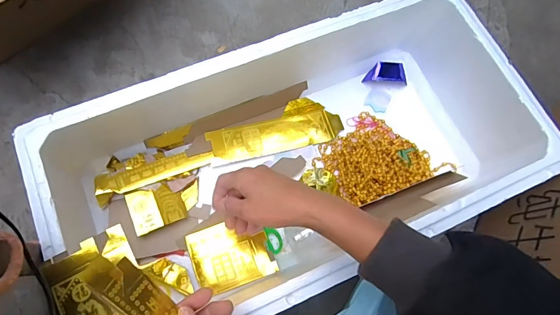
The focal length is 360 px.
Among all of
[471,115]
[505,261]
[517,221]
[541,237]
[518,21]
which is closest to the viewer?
[505,261]

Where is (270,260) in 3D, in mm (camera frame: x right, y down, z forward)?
(-17, 159, 567)

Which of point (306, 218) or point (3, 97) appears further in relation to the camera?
point (3, 97)

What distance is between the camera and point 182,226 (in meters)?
0.576

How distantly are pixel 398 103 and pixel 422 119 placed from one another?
0.185 ft

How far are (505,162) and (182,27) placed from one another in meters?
0.631

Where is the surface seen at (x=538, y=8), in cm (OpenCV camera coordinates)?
(55.2, -32.1, 82.6)

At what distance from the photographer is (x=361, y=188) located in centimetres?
61.1

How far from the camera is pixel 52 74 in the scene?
653mm

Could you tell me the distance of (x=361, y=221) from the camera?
352mm

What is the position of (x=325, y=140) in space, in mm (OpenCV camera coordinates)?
(79, -30, 651)

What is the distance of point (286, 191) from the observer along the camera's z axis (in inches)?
15.04

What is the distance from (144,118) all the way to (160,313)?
378mm

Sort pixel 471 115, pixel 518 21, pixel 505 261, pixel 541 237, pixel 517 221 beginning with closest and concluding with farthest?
pixel 505 261
pixel 541 237
pixel 517 221
pixel 471 115
pixel 518 21

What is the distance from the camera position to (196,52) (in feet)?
2.325

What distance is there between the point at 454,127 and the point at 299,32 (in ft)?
1.105

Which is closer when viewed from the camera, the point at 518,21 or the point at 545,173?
the point at 545,173

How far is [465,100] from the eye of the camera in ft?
2.107

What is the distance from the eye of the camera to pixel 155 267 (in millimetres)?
544

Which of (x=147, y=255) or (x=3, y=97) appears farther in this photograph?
(x=3, y=97)

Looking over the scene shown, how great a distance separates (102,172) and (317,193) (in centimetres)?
39.0

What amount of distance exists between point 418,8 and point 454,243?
1.459 feet

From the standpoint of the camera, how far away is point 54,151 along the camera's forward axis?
516 mm
